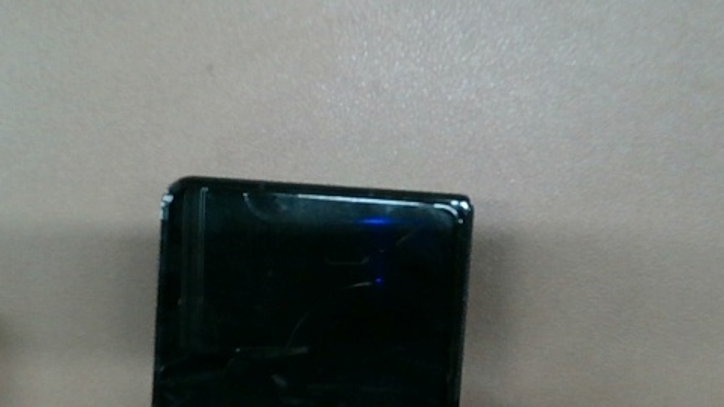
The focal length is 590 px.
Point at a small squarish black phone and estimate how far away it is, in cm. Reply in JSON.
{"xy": [311, 308], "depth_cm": 12.8}
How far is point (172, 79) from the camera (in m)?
0.140
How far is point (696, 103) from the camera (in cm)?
13.6
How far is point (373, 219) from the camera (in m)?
0.127
